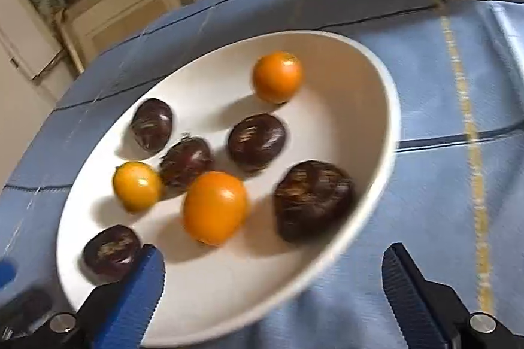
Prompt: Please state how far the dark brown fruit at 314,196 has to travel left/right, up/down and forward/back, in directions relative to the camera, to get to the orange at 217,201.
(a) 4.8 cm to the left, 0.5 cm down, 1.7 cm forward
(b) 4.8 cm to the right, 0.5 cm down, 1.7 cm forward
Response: a

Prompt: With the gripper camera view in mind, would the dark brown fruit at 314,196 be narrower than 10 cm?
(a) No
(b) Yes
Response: b

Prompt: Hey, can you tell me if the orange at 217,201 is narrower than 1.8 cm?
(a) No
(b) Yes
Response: a

